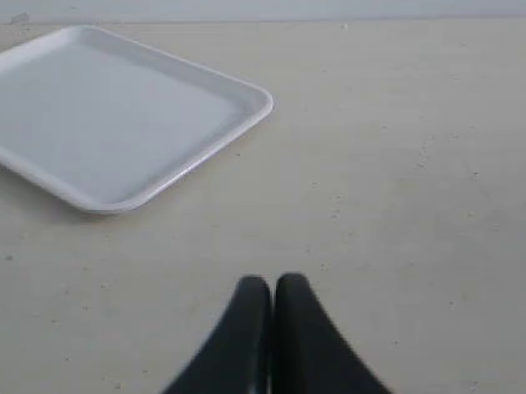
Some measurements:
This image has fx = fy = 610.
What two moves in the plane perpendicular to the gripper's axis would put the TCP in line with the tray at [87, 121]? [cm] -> Move 14.8 centimeters left and 7.6 centimeters down.
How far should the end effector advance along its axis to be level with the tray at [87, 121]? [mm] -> That'd be 375 millimeters.
